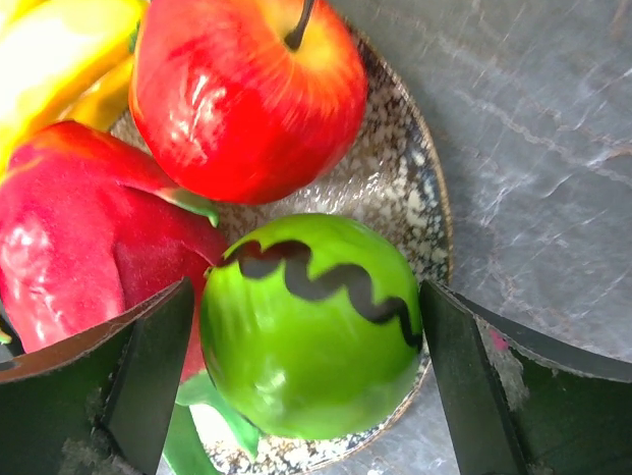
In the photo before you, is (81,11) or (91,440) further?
(81,11)

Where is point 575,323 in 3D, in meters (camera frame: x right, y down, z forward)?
(0.108, 0.036, 0.164)

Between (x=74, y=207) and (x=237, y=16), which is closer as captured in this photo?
(x=237, y=16)

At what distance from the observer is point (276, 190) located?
0.441 ft

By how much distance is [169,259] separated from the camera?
15.1 cm

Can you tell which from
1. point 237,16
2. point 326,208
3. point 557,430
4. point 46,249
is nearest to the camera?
point 557,430

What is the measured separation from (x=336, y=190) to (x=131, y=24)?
10.2 centimetres

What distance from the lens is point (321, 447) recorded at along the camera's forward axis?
20.6cm

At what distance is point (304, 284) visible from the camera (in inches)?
4.73

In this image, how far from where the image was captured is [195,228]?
161 millimetres

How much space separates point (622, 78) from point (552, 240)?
0.204 feet

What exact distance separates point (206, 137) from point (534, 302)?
0.482ft

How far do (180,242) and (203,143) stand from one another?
0.05 metres

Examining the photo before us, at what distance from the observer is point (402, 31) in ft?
0.54

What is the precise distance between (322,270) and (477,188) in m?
0.09

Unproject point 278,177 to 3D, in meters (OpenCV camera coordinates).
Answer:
(-0.012, -0.019, 0.127)

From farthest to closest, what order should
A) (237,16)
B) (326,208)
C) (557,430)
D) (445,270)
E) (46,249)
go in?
(326,208) > (445,270) > (46,249) > (237,16) > (557,430)

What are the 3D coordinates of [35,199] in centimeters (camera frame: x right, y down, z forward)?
(-10.0, -1.4, 13.9)

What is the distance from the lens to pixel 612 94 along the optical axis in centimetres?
14.3

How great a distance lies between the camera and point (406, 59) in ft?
0.55

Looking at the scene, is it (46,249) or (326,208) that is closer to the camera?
(46,249)

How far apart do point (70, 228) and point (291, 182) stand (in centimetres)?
7.9

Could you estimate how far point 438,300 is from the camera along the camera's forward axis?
0.13 m
